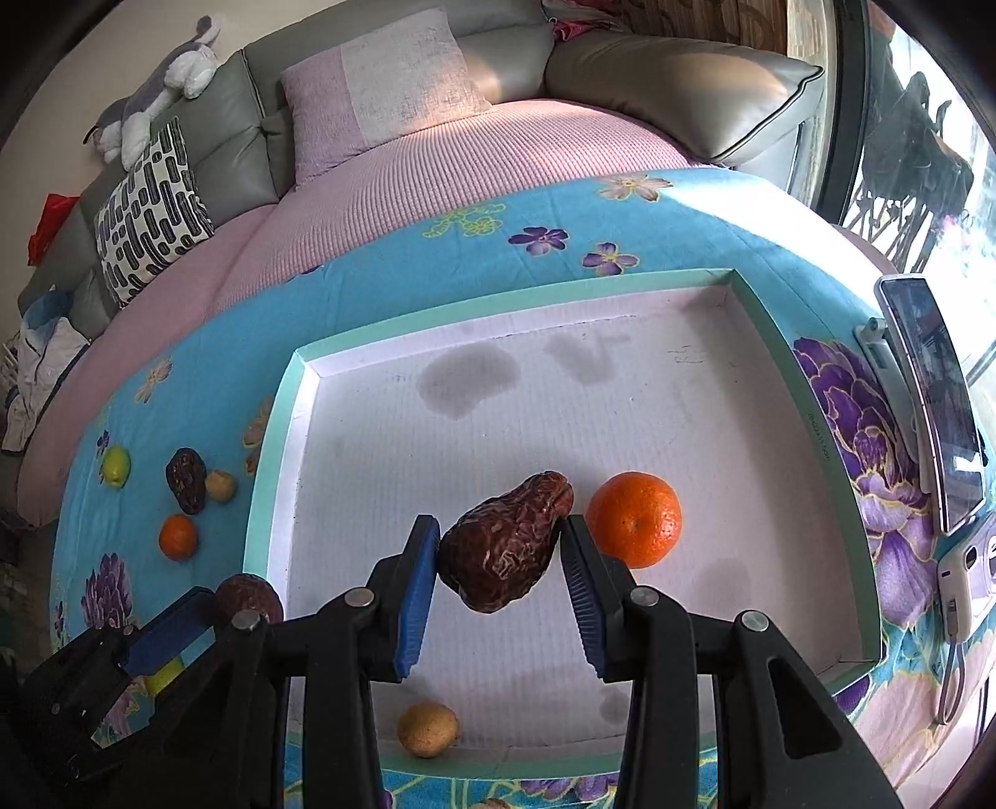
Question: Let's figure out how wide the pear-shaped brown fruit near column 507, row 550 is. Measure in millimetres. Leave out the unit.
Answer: 30

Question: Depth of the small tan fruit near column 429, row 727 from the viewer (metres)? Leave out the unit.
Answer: 0.115

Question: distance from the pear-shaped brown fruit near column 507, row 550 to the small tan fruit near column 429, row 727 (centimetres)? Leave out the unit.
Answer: 8.8

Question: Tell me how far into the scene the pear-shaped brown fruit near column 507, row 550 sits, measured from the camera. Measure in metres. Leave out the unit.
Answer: 0.106

